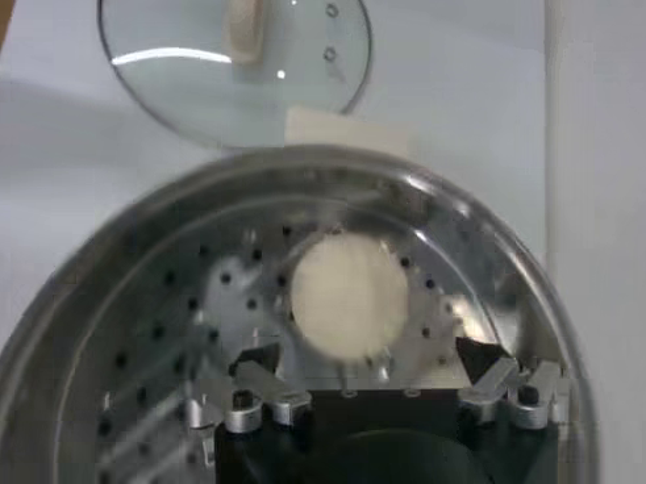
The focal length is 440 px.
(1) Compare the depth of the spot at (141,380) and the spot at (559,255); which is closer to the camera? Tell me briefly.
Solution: The spot at (141,380) is closer to the camera.
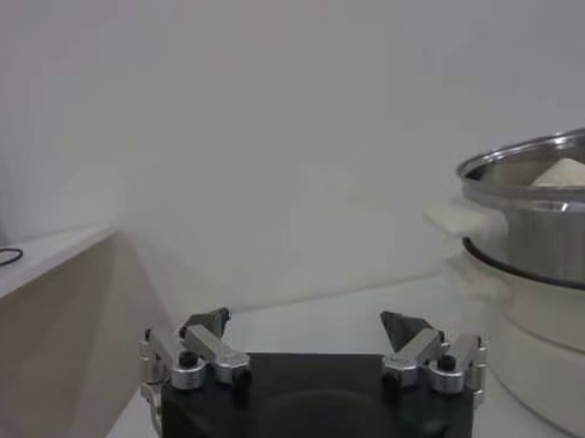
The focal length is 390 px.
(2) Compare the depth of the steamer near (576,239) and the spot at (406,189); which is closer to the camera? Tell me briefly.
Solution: The steamer near (576,239) is closer to the camera.
